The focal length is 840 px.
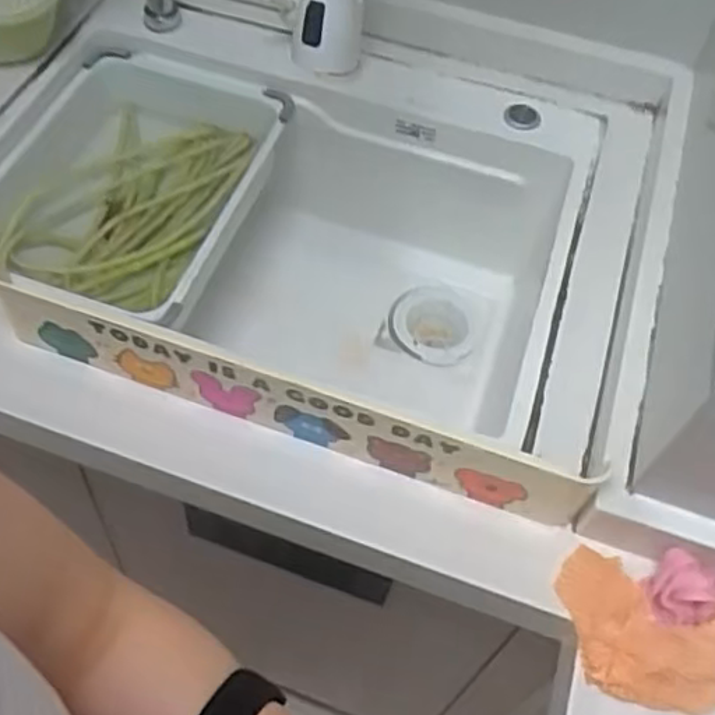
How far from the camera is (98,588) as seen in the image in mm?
388

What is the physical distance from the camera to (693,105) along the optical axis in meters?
0.845

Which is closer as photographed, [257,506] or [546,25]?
[257,506]

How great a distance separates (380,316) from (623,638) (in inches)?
20.98

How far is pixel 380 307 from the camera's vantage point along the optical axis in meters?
1.031

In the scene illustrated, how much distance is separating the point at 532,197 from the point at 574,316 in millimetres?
213

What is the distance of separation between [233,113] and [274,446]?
43.4cm

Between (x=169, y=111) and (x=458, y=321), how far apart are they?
41.8 cm

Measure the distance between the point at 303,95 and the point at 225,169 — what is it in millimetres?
118

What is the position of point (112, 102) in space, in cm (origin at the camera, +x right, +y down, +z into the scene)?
(-28.3, -29.4, 94.3)

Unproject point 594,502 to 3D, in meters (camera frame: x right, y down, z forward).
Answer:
(0.165, 0.101, 0.604)

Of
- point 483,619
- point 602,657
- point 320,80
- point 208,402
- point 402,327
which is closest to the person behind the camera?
point 602,657

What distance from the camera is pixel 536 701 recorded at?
0.853 metres

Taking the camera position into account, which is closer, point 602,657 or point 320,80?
point 602,657

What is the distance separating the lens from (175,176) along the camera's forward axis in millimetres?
898

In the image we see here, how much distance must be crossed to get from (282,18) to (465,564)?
596 mm

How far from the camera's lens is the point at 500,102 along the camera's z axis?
2.957 feet

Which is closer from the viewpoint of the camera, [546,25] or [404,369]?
[546,25]

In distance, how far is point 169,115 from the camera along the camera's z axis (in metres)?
0.953

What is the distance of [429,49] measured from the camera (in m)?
0.905

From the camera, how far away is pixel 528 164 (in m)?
0.886

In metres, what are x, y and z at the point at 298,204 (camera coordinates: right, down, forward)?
(-0.073, -0.187, 1.018)

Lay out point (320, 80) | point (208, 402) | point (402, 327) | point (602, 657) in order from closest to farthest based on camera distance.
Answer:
point (602, 657)
point (208, 402)
point (320, 80)
point (402, 327)
